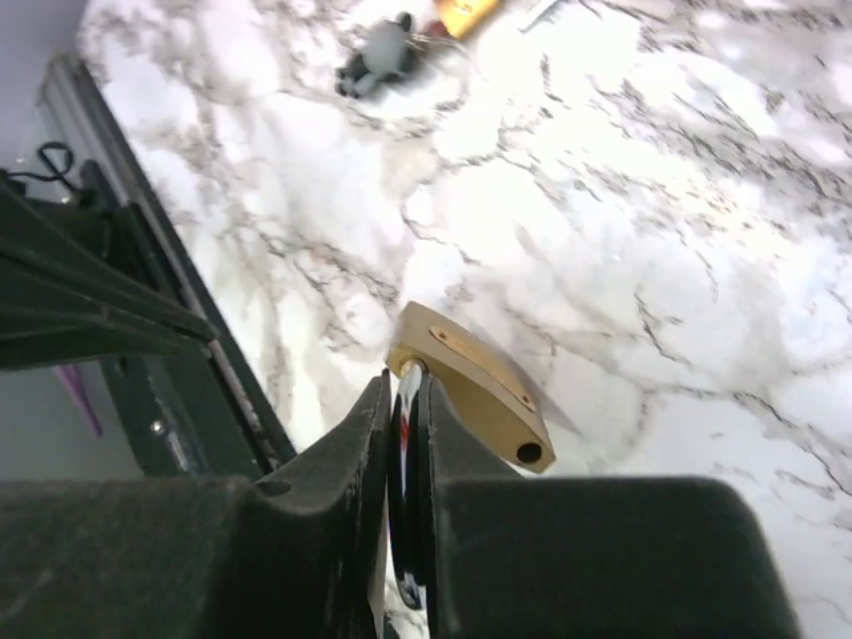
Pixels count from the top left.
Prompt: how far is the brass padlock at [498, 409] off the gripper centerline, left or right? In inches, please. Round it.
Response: 1 inch to the right

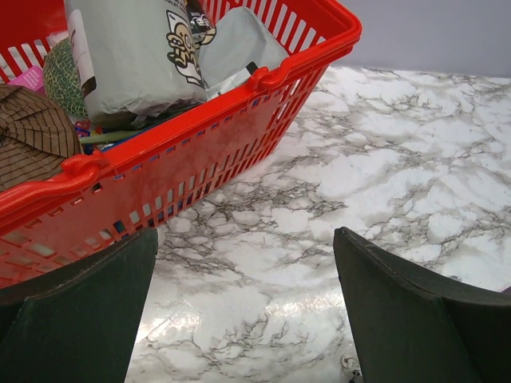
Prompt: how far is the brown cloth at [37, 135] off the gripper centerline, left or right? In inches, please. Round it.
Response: 6 inches to the left

